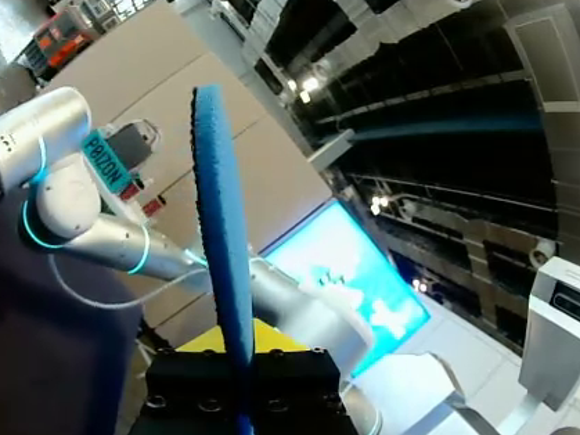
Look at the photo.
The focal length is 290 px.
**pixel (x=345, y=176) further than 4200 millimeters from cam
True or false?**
true

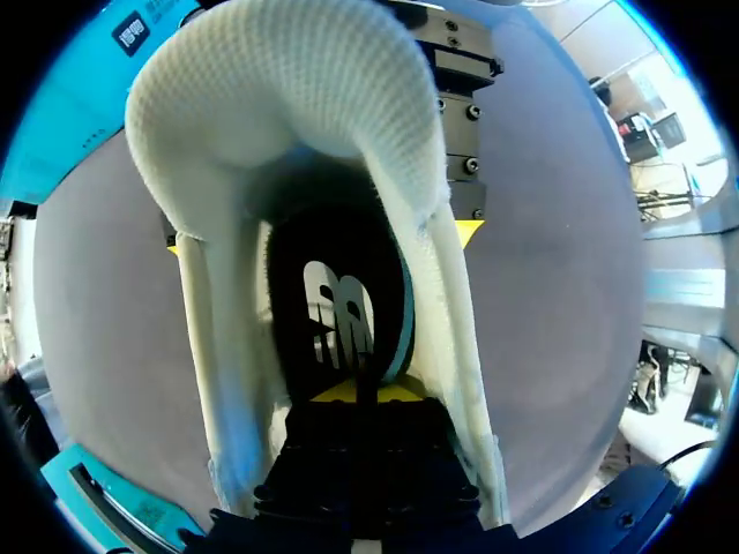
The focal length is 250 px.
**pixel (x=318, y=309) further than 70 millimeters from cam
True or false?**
true

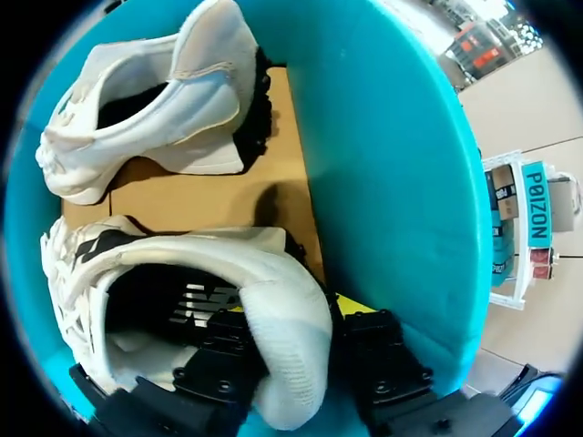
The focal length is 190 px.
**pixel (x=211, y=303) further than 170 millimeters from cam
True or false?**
false

